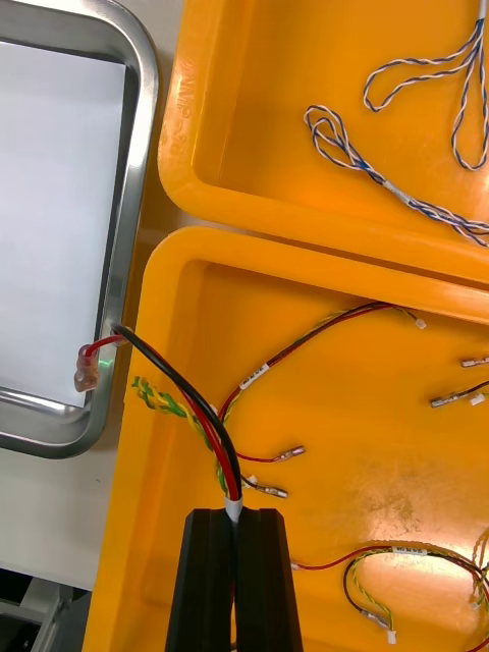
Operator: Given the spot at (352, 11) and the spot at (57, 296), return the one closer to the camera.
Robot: the spot at (352, 11)
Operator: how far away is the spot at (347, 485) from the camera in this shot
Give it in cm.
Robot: 27.5 cm
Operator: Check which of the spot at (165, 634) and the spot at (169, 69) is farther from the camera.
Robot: the spot at (165, 634)
